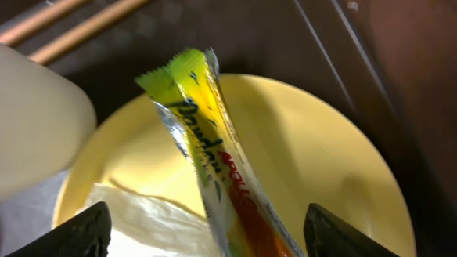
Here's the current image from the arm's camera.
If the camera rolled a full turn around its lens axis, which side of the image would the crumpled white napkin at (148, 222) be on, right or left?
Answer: left
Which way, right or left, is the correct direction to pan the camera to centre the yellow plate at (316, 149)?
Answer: right
